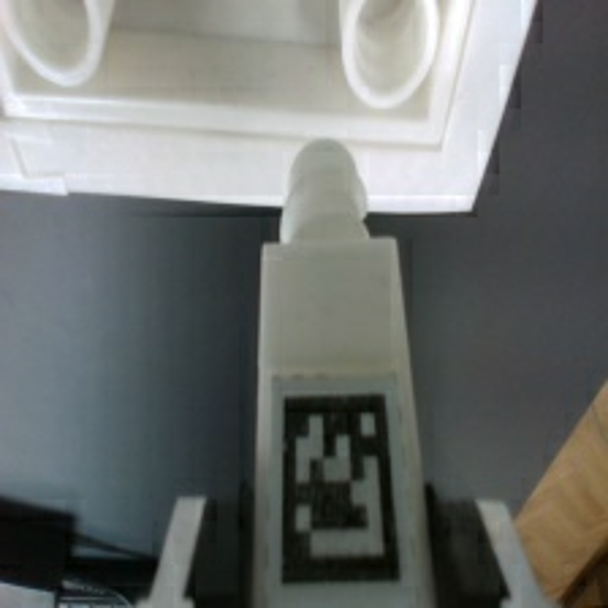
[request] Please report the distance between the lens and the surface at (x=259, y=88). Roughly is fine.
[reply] 7 inches
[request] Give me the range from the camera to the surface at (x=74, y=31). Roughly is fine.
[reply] 6 inches
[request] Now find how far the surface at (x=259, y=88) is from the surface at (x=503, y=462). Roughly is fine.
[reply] 12 inches
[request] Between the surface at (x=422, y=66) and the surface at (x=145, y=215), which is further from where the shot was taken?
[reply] the surface at (x=145, y=215)
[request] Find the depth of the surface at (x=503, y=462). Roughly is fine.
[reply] 14 inches
